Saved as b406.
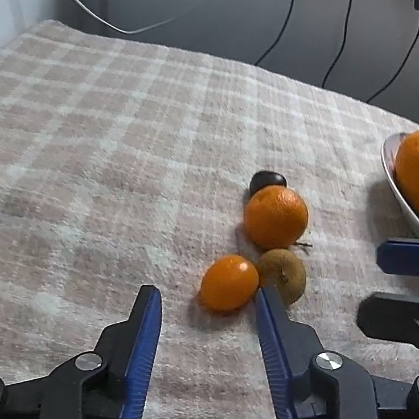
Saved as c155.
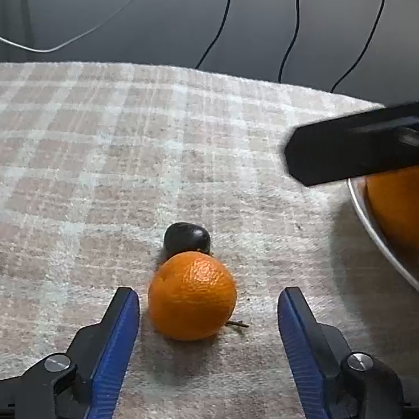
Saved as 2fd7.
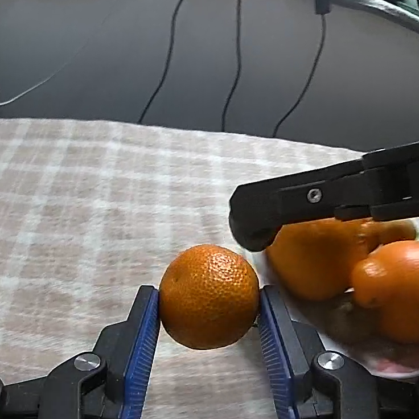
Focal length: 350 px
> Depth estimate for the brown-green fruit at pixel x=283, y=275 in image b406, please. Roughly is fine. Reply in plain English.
The camera sees the brown-green fruit at pixel x=283, y=275 in image b406 at a depth of 0.16 meters.
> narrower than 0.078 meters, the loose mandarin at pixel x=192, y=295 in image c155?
Yes
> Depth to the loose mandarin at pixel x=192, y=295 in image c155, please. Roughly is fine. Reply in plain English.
The loose mandarin at pixel x=192, y=295 in image c155 has a depth from the camera of 0.13 meters.
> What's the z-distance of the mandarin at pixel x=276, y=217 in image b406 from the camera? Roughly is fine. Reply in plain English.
The estimated depth of the mandarin at pixel x=276, y=217 in image b406 from the camera is 0.18 meters.
